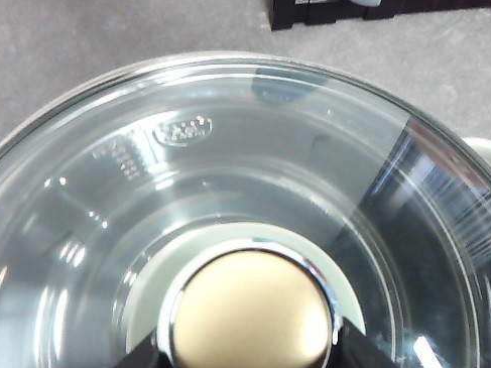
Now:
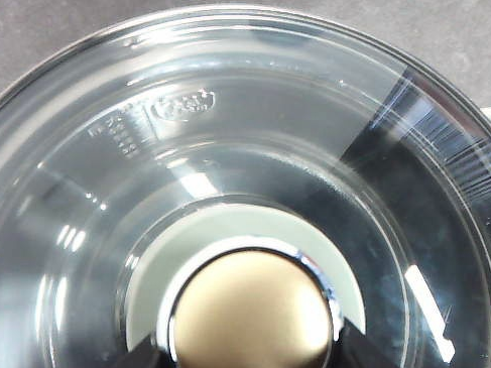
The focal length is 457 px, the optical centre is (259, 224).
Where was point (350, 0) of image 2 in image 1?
[343, 34]
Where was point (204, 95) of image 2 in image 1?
[201, 122]
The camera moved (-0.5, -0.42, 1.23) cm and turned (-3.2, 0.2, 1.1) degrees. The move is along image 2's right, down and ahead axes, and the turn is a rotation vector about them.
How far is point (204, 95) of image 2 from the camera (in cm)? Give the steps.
Same point in image 1: (201, 122)
Lens distortion: small
Corrected for the turn = (201, 122) rotated by (3.2, -0.2, -1.1) degrees = (196, 96)
Disparity in x = 196 − 204 = -8 px, too small to triangulate
Depth by eye ≈ 19.3 cm
